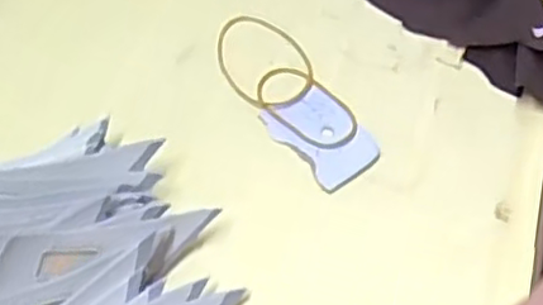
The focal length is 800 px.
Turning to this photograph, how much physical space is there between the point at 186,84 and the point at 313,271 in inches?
4.41

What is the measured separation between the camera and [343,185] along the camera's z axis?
35.7 centimetres

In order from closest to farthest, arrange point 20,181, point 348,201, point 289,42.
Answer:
point 20,181 → point 348,201 → point 289,42

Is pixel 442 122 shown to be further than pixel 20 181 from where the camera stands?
Yes

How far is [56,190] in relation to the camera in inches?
12.56

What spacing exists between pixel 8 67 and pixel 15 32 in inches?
0.88

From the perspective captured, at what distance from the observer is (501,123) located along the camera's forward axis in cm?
37.9

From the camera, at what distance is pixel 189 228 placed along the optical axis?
0.33 meters

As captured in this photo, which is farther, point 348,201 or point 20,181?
point 348,201

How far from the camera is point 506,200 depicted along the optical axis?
1.159ft

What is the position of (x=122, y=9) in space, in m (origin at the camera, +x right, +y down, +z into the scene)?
(-0.078, -0.075, 0.418)

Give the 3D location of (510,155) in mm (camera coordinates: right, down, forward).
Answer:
(110, 1, 364)

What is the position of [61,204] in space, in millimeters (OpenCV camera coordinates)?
(-82, 20, 315)

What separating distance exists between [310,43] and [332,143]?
64mm

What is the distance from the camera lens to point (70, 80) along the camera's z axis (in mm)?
392

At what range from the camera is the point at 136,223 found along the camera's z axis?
1.045 feet

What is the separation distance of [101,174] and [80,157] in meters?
0.01

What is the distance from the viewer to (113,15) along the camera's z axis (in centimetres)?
41.5

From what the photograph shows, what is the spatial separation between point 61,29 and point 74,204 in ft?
0.42

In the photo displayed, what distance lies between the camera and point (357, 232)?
0.34m

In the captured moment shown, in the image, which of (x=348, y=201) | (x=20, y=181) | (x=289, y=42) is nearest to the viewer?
(x=20, y=181)

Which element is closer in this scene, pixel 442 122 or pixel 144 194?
pixel 144 194
